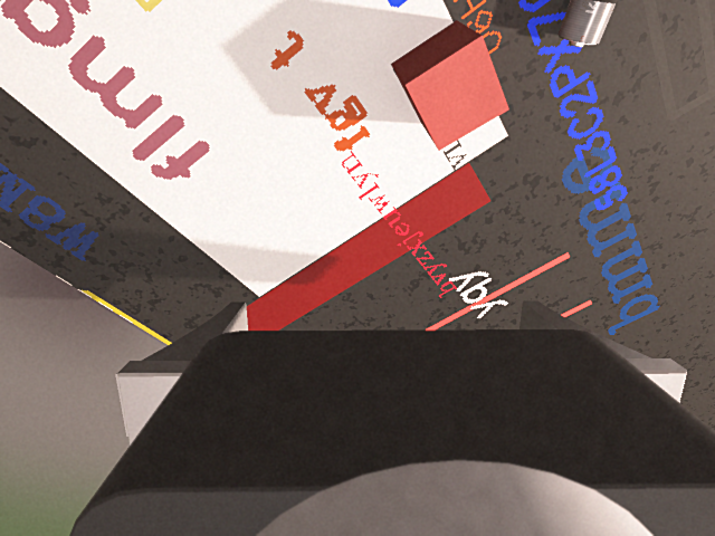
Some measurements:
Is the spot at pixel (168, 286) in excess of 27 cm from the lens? no
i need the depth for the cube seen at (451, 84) 10 cm
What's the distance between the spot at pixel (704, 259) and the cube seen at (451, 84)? 15 cm
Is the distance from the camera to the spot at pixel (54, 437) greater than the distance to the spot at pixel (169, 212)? yes
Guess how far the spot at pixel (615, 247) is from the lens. 17 cm
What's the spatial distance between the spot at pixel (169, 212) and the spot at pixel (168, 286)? 3 cm
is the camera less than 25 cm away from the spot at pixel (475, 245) yes
